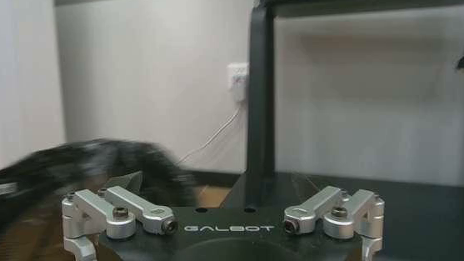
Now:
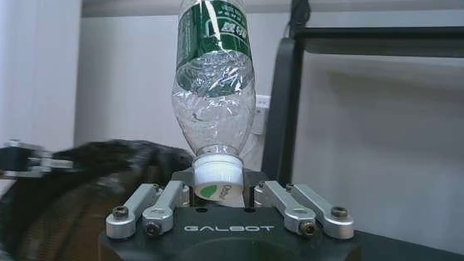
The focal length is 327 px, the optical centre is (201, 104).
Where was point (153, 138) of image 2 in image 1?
[141, 117]
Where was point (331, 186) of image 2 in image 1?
[312, 140]
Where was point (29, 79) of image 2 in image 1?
[13, 74]
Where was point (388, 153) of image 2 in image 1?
[359, 103]
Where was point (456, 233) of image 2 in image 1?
[421, 166]
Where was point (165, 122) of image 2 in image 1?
[150, 100]
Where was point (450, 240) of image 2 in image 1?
[417, 173]
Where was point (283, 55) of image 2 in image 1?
[256, 24]
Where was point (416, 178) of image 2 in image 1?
[385, 124]
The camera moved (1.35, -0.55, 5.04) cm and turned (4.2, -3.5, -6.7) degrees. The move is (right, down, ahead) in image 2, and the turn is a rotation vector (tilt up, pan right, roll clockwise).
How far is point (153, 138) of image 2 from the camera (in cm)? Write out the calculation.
Match in image 1: (141, 117)
Lens distortion: small
Corrected for the turn = (141, 117) rotated by (-4.2, 3.5, 6.7) degrees = (159, 135)
Disparity in x = 159 - 153 = 6 px, too small to triangulate
Depth by eye ≈ 117.1 cm
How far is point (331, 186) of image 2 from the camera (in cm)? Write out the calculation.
Match in image 1: (312, 140)
Lens distortion: small
Corrected for the turn = (312, 140) rotated by (-4.2, 3.5, 6.7) degrees = (330, 180)
Disparity in y = 180 - 186 = -6 px, too small to triangulate
Depth by eye ≈ 93.9 cm
